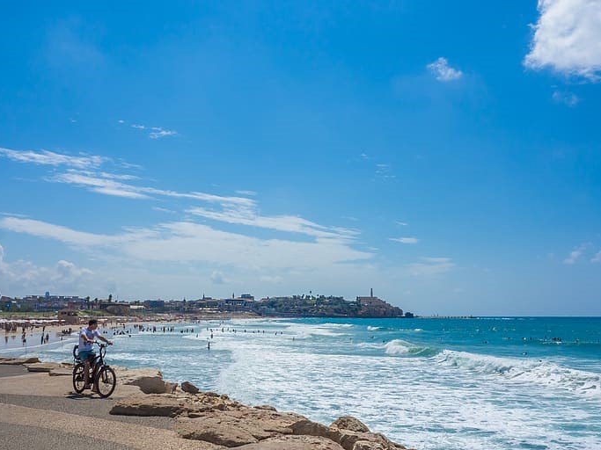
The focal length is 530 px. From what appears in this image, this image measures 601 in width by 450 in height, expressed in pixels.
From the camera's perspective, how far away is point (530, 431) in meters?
14.2

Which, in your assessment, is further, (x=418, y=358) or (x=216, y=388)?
(x=418, y=358)

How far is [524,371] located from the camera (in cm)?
2816

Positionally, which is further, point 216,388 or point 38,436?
point 216,388

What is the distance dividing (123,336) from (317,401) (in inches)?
2150

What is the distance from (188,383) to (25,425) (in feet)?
22.0

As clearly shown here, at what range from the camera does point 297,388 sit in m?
20.7

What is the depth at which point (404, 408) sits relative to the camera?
16977mm

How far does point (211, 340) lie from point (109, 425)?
52.6 meters

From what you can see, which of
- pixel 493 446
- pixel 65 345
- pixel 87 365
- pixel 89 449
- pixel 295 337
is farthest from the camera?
pixel 295 337

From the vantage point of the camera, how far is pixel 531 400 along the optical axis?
64.2ft

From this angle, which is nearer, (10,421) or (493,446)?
(10,421)

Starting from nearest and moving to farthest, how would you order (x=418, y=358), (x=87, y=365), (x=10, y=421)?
(x=10, y=421) → (x=87, y=365) → (x=418, y=358)

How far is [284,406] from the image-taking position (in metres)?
16.6

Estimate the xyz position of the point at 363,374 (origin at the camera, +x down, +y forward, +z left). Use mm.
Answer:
(7313, 25916, -3049)

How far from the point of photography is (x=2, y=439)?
6.97 metres

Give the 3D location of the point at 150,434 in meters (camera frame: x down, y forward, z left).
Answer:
(3.00, 7.42, 2.15)

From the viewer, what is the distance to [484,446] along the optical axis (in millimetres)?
12529

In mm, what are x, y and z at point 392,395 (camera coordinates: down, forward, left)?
(6249, 19484, -3308)

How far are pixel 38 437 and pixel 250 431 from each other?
9.71ft

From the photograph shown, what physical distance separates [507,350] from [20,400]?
5217cm

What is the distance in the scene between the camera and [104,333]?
70.7m

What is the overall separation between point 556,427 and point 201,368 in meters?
18.1
